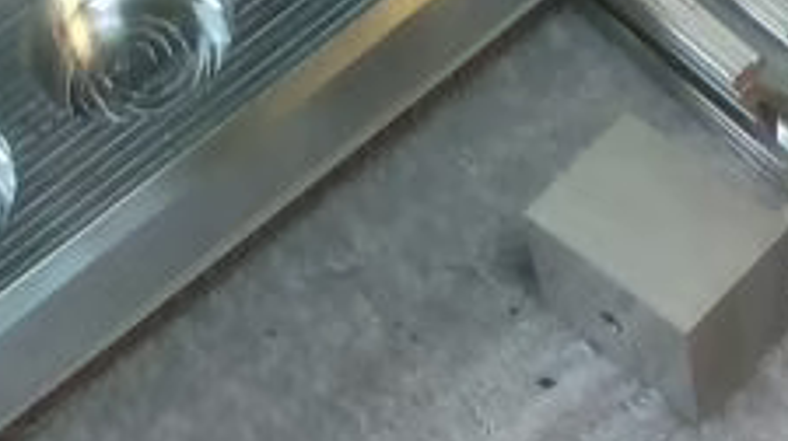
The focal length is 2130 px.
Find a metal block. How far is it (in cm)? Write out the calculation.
Location: (667, 271)
Edge pixels: (562, 180), (770, 345)
Span in pixels = √((770 - 562)² + (345 - 180)²) = 265 px
Actual span ≈ 5.2 cm
Depth = focal length × actual span / span in pixels = 2130 × 5.2 / 265 = 41.8 cm
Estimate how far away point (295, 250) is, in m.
0.441
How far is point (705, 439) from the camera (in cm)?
40.8
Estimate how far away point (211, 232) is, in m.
0.410
